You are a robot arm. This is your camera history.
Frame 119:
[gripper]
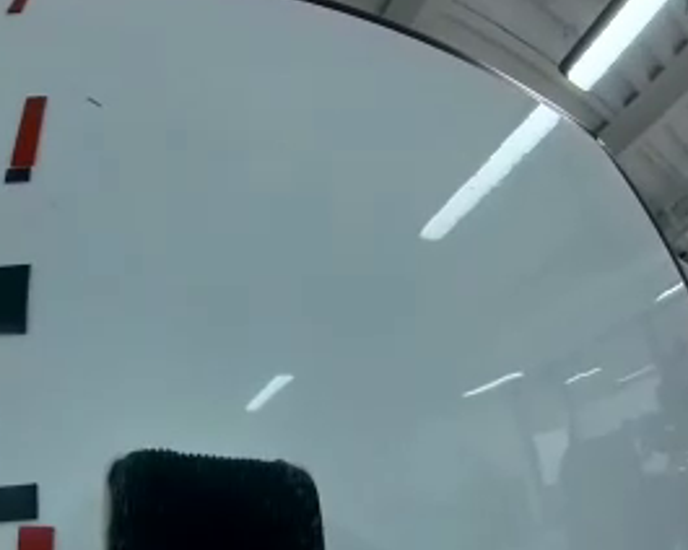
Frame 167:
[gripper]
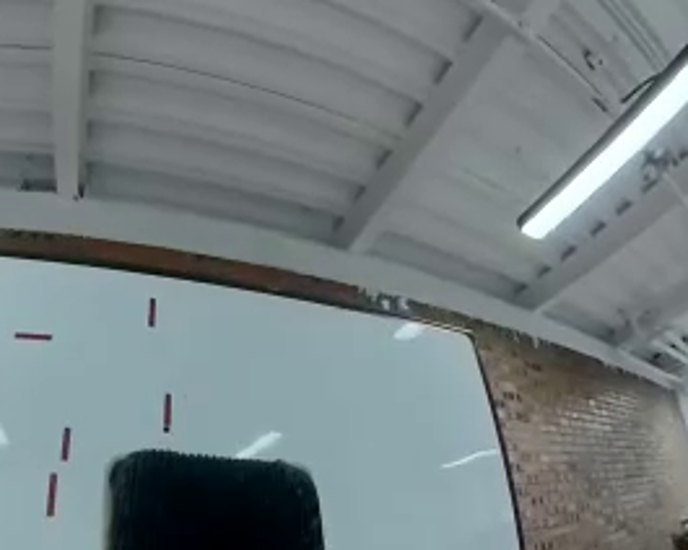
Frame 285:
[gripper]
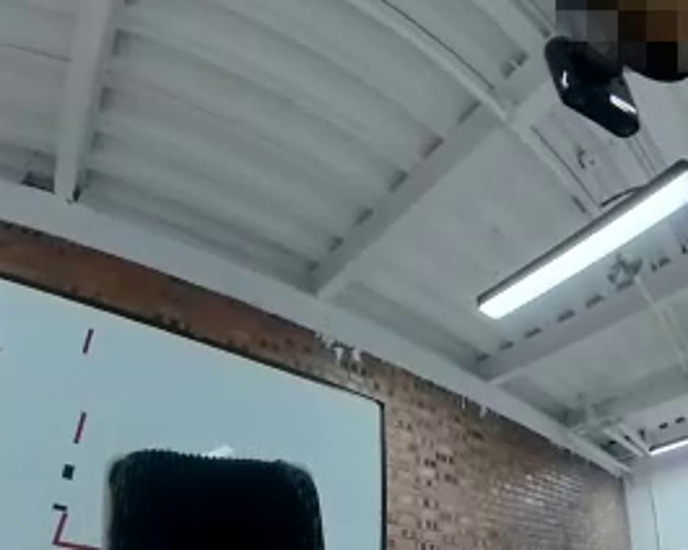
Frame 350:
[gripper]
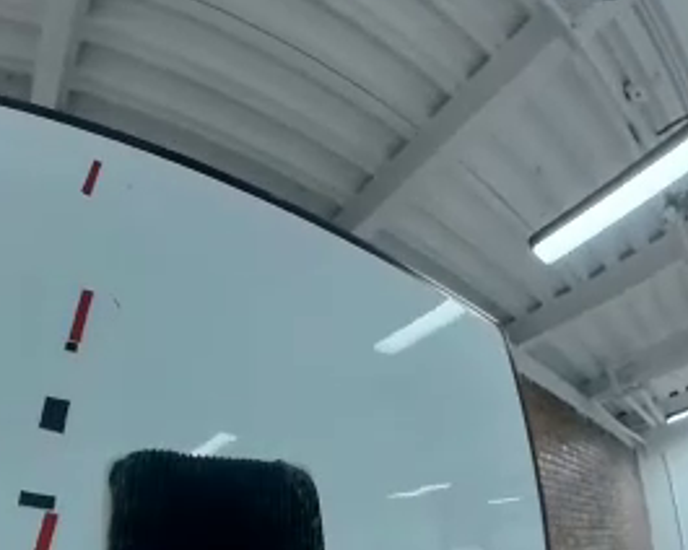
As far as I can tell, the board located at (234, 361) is 37.6 cm from the camera.
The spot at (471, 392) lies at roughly 66.2 cm from the camera.
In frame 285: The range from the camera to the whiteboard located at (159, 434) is 68.4 cm.
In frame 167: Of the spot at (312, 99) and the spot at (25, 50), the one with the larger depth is the spot at (312, 99).
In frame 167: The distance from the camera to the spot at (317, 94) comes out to 184.8 cm.
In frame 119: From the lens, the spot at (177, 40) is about 25.1 cm away.
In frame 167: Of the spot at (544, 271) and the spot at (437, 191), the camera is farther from the spot at (544, 271).
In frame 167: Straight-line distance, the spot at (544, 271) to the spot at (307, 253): 209.5 cm.
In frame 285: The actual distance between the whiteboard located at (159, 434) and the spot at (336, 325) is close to 174.6 cm.
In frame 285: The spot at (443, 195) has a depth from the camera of 200.8 cm.
